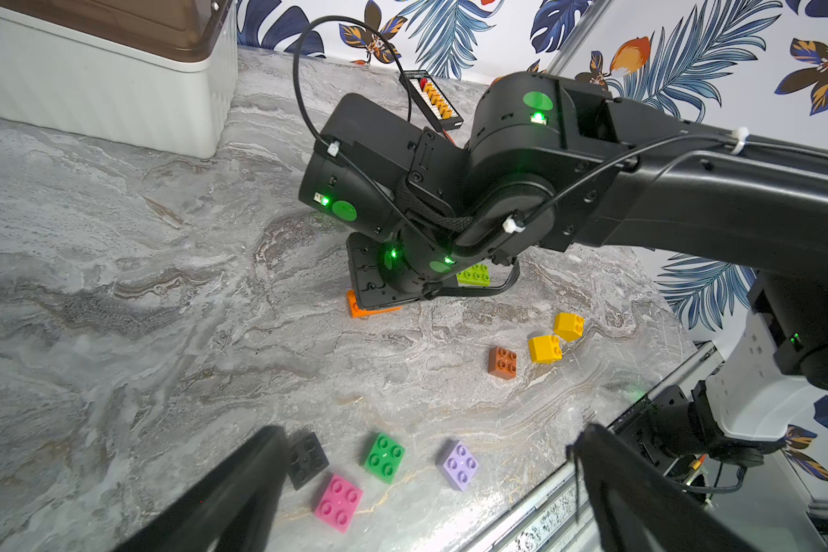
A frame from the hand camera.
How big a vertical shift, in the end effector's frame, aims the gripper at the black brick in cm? Down by 18.8 centimetres.
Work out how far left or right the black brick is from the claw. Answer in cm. Left by 11.5 centimetres.
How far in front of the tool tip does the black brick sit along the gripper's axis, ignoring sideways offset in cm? 11.7 centimetres.
